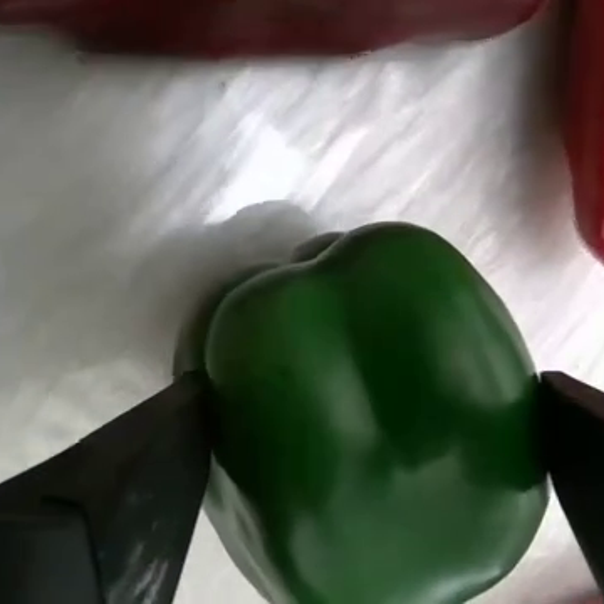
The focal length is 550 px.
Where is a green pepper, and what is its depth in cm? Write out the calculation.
Pixel: (378, 492)
Endpoints: (213, 455), (537, 388)
Size in the image = sqrt((537 - 213)^2 + (455 - 388)^2) = 331 px
Real size ≈ 6.0 cm
Distance from the camera = focal length * real size / size in the image = 550 * 6.0 / 331 = 10.0 cm
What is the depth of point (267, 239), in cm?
14.7
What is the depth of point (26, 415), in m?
0.14
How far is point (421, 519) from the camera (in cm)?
9.3
